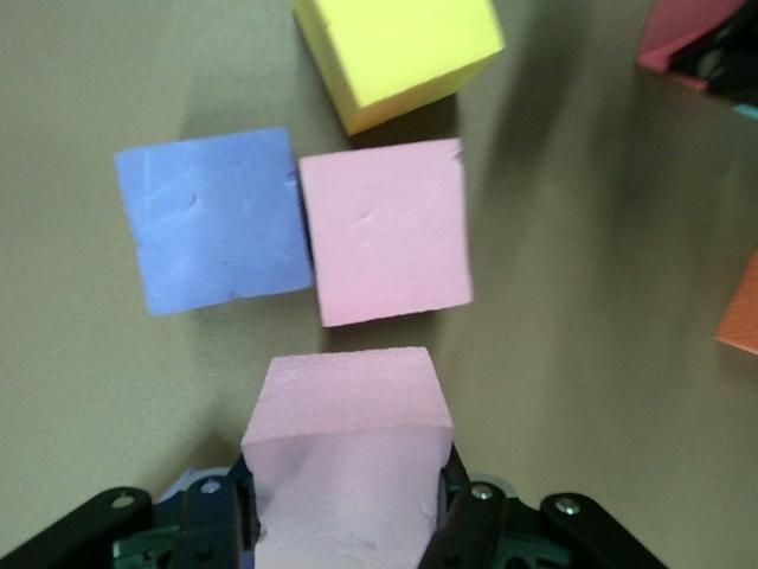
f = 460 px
> Test: the blue block at (214, 210) width greater than 0.026 metres? (yes/no)
yes
> What gripper opening do I need for the pale pink block at (385, 206)?
0.058 metres
